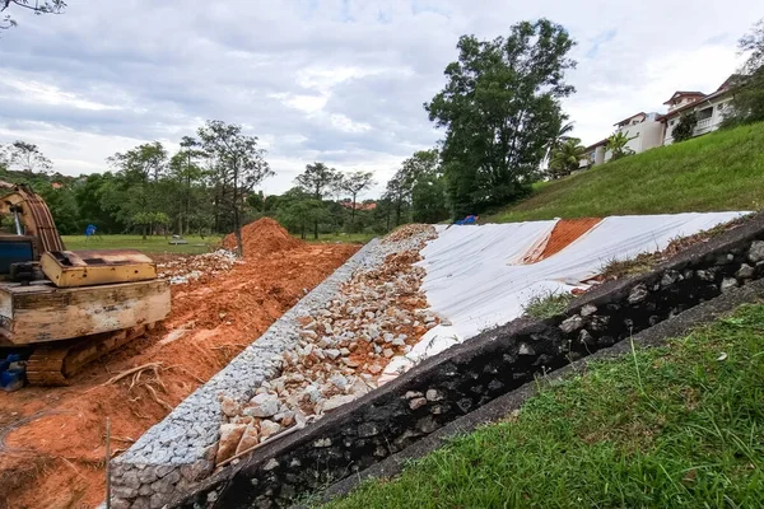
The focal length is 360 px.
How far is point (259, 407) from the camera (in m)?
3.436
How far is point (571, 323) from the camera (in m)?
2.605
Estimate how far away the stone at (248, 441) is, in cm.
300.1
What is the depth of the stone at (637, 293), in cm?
260.4
